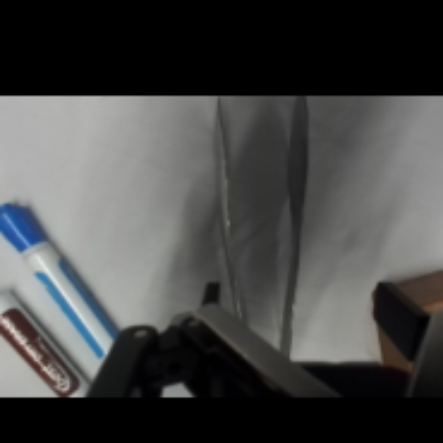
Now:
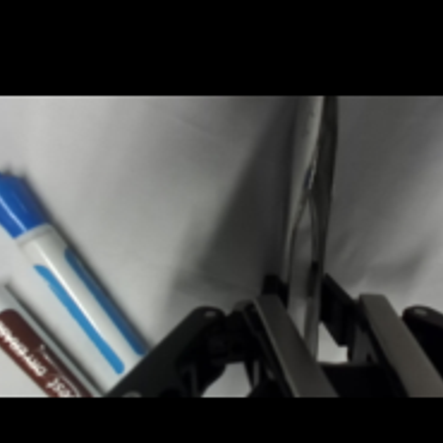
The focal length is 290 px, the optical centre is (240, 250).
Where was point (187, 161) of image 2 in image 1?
[153, 193]
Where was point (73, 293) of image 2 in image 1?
[64, 293]
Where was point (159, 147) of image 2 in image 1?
[131, 183]
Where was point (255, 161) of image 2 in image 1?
[203, 192]
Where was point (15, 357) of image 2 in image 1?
[17, 347]
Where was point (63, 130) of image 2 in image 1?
[59, 172]
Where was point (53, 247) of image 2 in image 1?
[50, 259]
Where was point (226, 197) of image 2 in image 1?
[183, 219]
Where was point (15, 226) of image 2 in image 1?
[22, 243]
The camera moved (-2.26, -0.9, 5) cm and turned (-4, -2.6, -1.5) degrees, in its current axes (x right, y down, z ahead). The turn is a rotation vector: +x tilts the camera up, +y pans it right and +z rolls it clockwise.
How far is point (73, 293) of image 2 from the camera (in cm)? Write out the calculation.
In image 1: (64, 293)
Lens distortion: small
Without the rotation = (64, 293) rotated by (4, 2.6, 1.5) degrees = (82, 267)
Disparity in y = 267 - 293 = -26 px
Pixels from centre = 267 - 250 = 17 px
Depth = (focal length × move down - pixels from centre × move ahead) / disparity = (290 × (-0.9) - 17 × 5) / (-26) = (-261 - 85) / (-26) = -346 / (-26) = 13.3 cm
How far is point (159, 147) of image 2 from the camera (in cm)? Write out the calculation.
In image 1: (131, 183)
Lens distortion: small
Without the rotation = (131, 183) rotated by (4, 2.6, 1.5) degrees = (146, 160)
Disparity in x = 146 - 159 = -13 px
Pixels from centre = 146 - 240 = -94 px
Depth = (focal length × move right - pixels from centre × move ahead) / disparity = (290 × (-2.26) - (-94) × 5) / (-13) = (-655.4 - (-470)) / (-13) = -185.4 / (-13) = 14.3 cm
